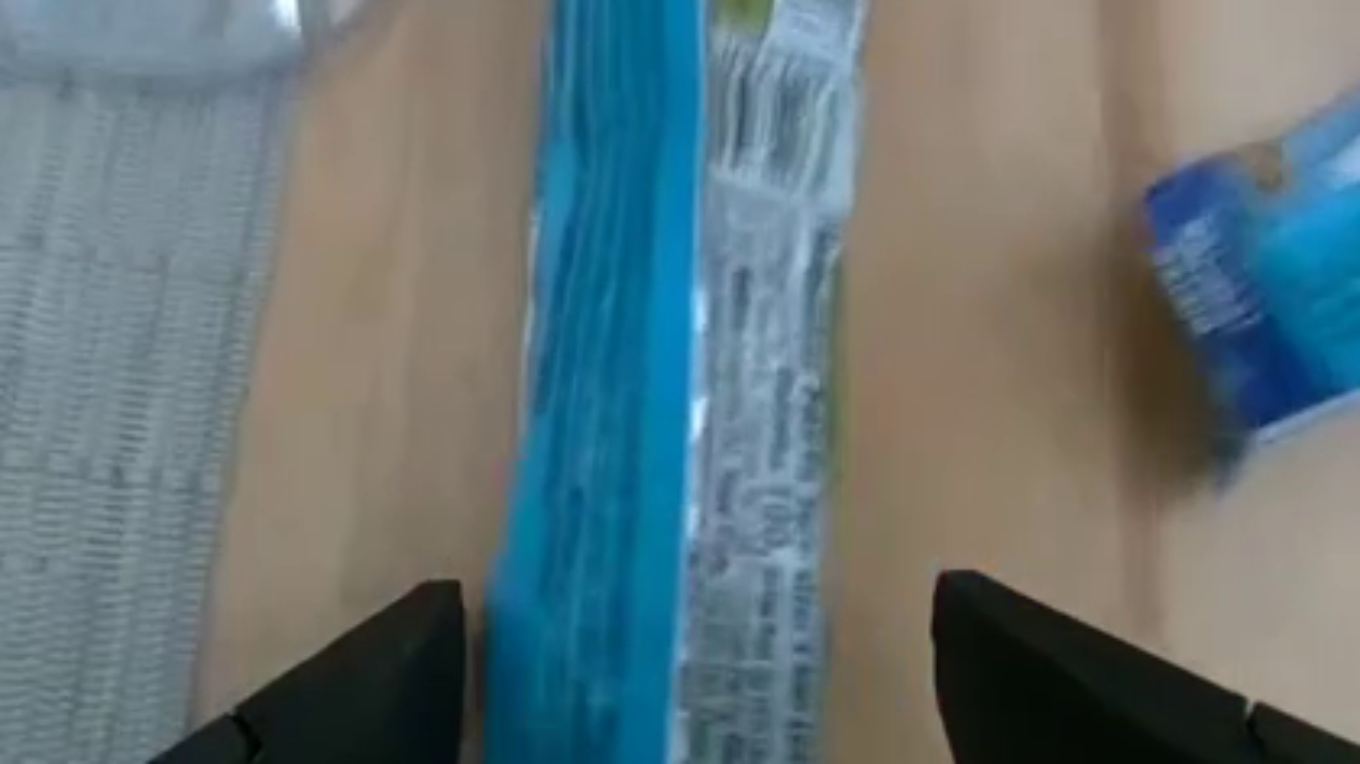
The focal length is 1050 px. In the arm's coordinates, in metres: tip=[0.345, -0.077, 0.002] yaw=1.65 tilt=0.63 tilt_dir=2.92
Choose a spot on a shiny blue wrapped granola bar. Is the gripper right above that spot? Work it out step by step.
Shiny blue wrapped granola bar: pixel (668, 448)
Spot straight below the gripper: (691, 606)
Gap right in the picture: about -0.006 m
Gap up in the picture: about 0.014 m
Picture right, in the arm's axes = (cos(yaw), sin(yaw)) = (cos(1.65), sin(1.65)) = (-0.079, 0.997)
Picture up, in the arm's axes = (-sin(yaw), cos(yaw)) = (-0.997, -0.079)
Move = gap right * picture right + gap up * picture up = -0.006 * (-0.079, 0.997) + 0.014 * (-0.997, -0.079) = (-0.013, -0.007) m
Target = tip + move = (0.345, -0.077) + (-0.013, -0.007) = (0.332, -0.084) m
Length of the move = sqrt((-0.013)^2 + (-0.007)^2) = 0.015 m
Lined up (within 0.02 m)? 0.015 < 0.02, so yes
